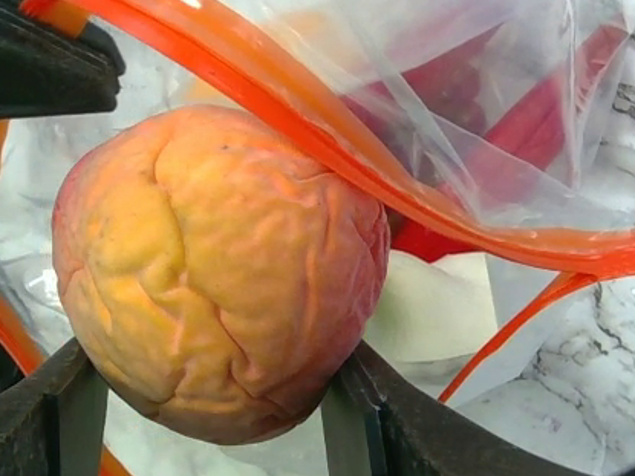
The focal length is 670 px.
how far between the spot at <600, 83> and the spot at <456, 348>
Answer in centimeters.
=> Best guess: 14.3 cm.
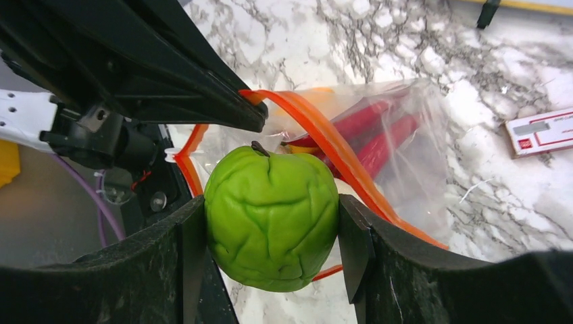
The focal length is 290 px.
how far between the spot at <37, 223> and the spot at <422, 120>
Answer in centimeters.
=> Best guess: 66.8 cm.
